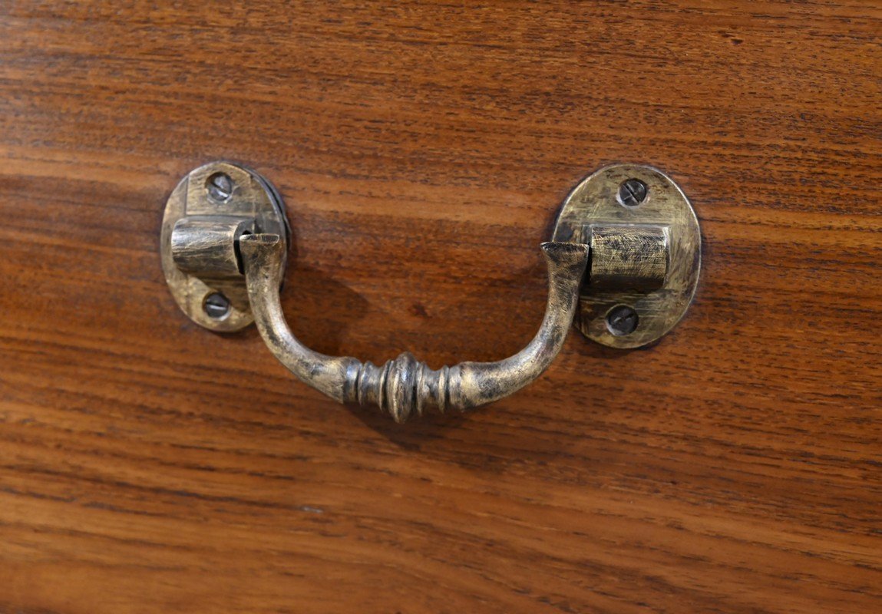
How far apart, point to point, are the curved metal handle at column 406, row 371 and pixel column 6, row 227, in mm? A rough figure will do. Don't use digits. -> One hundred twenty-six millimetres
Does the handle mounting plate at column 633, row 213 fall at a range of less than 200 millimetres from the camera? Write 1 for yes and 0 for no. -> 0
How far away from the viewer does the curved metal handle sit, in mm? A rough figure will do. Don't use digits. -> Two hundred seventy-eight millimetres
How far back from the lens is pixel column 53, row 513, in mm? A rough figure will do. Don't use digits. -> Three hundred thirty-three millimetres
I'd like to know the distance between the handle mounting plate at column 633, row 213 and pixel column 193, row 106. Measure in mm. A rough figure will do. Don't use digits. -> One hundred twenty millimetres
